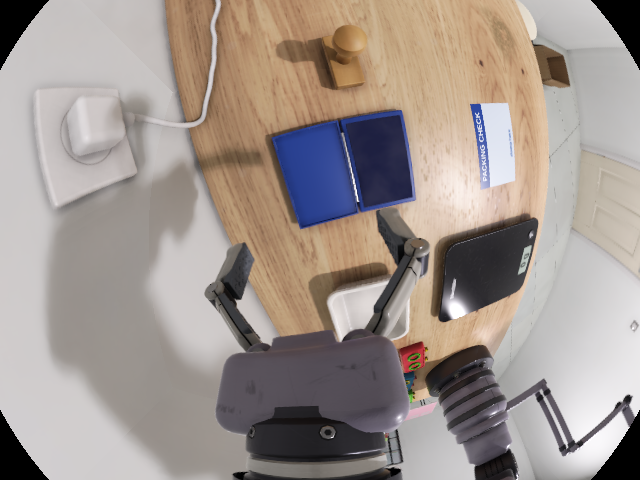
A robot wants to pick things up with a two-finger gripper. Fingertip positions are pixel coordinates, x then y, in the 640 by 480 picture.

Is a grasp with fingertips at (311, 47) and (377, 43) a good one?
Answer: Yes

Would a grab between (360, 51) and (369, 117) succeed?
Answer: No

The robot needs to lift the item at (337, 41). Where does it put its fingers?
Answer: [[320, 43], [373, 58]]

